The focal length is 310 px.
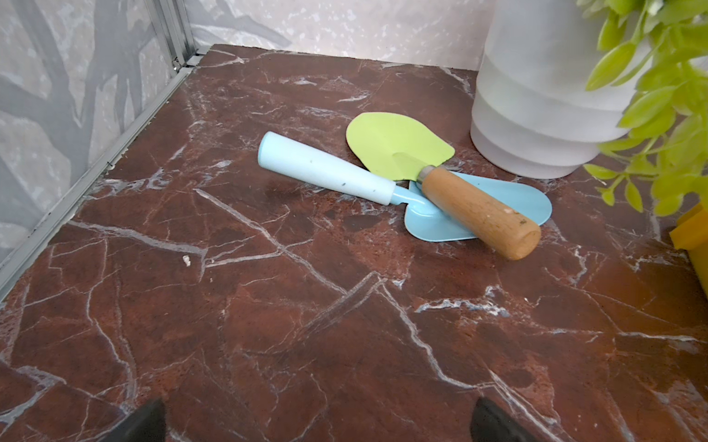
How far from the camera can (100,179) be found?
8.95 inches

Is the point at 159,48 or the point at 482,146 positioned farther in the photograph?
the point at 159,48

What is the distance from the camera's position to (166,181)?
234 mm

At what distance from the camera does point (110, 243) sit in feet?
0.63

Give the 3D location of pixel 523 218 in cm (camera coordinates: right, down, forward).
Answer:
(9.0, -0.1, 18.1)

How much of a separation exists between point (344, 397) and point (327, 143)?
0.20 meters

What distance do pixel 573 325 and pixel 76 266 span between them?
31.0cm

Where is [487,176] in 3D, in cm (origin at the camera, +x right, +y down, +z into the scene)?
(10.7, -3.3, 27.1)

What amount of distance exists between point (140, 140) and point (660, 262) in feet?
1.34

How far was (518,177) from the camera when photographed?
274 millimetres

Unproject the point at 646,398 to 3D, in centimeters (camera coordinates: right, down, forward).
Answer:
(14.9, 8.6, 17.3)

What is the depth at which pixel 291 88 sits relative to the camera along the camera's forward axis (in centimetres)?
33.0

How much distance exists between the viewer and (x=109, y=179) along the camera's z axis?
22.9 cm

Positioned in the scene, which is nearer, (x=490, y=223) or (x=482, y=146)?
(x=490, y=223)

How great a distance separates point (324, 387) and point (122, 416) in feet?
0.33

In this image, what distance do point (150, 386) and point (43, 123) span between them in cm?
26.0

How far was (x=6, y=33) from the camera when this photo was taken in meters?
0.22

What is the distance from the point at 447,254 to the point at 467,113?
0.17m

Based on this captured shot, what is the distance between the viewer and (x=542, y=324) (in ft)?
0.63

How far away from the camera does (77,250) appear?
18.7cm

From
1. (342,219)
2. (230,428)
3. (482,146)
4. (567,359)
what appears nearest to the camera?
(230,428)

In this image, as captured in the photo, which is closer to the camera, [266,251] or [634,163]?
[634,163]

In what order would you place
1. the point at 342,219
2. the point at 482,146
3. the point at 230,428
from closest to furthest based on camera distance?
the point at 230,428, the point at 342,219, the point at 482,146
